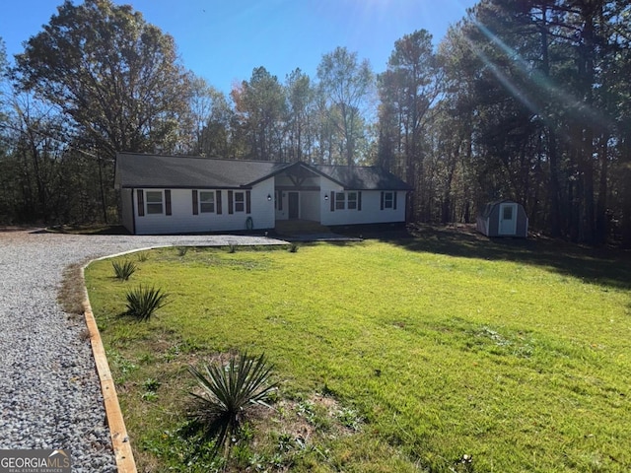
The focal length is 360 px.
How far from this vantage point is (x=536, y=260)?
1333 cm

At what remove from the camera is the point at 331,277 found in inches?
336

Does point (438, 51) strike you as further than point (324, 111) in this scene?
No

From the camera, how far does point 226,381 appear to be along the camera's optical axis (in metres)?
2.90

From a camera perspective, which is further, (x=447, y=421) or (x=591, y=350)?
(x=591, y=350)

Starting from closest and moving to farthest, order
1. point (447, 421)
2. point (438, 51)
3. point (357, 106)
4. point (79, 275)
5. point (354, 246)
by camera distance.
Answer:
point (447, 421) < point (79, 275) < point (354, 246) < point (438, 51) < point (357, 106)

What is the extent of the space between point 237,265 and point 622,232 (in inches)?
811

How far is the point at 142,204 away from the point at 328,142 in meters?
24.2

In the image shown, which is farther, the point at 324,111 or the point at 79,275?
the point at 324,111

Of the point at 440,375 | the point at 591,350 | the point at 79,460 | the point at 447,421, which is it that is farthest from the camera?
the point at 591,350

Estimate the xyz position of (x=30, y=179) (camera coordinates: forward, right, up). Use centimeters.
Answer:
(2394, -1874, 372)

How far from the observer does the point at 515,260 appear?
13.1m

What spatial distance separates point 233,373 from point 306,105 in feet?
112

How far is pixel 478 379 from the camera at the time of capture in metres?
3.57

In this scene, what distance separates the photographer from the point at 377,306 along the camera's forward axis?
6.13 metres

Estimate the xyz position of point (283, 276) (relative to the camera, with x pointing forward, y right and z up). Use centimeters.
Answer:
(843, -74, -92)

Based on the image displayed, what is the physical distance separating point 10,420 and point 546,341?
5.62 metres

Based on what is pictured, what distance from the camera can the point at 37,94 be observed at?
75.5ft

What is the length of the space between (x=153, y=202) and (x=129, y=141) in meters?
10.7

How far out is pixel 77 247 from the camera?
36.8ft

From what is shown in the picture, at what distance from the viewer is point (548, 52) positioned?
1917cm

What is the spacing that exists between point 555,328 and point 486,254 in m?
9.51

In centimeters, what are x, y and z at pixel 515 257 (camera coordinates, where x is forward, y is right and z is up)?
(1383, 757, -80)
